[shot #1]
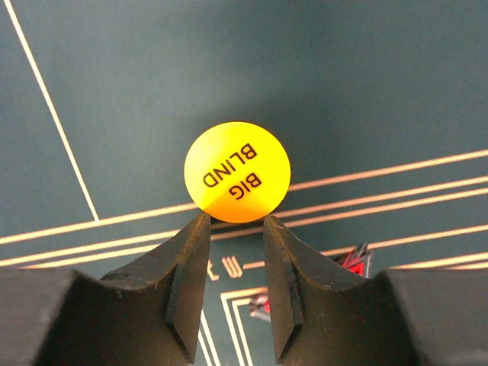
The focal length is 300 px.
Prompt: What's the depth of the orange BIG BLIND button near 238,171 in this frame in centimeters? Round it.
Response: 13 centimetres

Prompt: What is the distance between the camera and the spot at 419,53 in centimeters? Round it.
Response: 12 centimetres

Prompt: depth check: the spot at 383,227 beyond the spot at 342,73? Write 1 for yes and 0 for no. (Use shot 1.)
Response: 1

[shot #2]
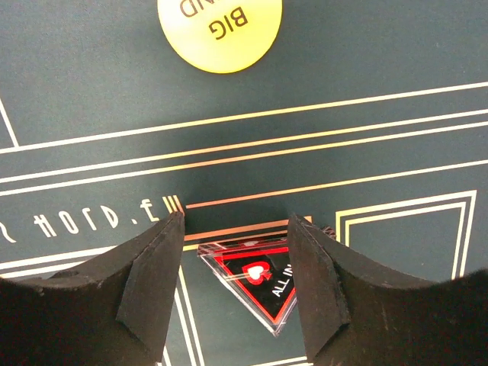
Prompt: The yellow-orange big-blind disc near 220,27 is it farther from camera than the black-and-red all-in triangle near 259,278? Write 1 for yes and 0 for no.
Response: 0

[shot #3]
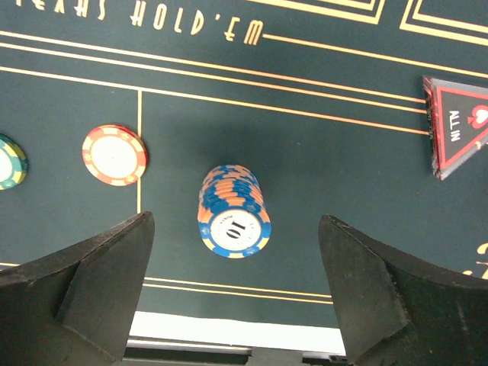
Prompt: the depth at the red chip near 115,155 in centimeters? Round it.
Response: 19 centimetres

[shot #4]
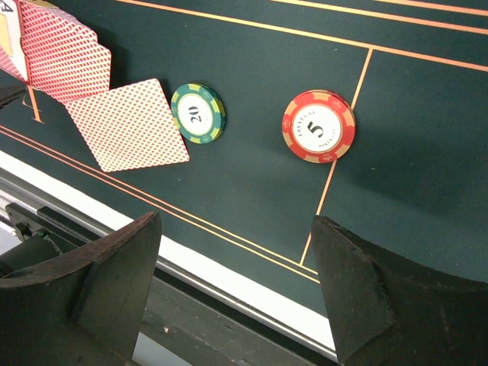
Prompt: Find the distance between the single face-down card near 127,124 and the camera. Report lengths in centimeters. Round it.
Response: 22 centimetres

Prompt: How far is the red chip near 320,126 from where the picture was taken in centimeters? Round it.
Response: 16 centimetres

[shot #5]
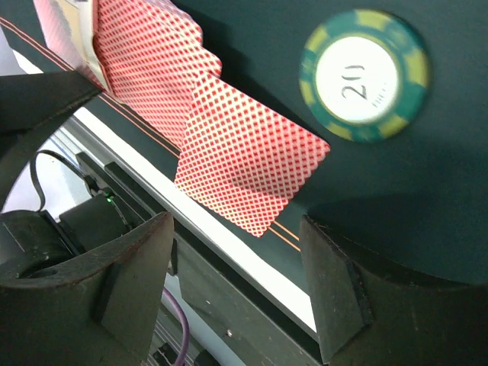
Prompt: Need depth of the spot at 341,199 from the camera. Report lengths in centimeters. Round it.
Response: 13 centimetres

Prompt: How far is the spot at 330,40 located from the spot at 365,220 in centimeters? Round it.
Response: 7 centimetres

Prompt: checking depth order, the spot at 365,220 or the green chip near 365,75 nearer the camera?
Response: the green chip near 365,75

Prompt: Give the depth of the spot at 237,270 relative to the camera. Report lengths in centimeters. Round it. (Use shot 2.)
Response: 15 centimetres

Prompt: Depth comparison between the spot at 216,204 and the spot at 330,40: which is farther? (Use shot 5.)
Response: the spot at 216,204

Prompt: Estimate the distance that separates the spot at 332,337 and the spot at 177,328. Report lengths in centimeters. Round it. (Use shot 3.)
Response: 15 centimetres

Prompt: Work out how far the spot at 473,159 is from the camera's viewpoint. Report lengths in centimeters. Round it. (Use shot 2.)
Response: 15 centimetres

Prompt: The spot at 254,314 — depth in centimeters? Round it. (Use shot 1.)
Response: 16 centimetres

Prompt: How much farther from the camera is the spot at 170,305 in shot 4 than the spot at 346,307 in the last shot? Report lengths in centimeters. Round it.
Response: 26 centimetres

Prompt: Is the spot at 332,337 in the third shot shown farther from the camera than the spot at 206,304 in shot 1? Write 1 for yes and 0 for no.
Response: 1

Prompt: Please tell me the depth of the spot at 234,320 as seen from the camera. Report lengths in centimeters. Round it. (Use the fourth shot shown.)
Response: 30 centimetres

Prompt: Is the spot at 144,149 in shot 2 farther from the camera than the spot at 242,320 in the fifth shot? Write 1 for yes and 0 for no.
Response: 0

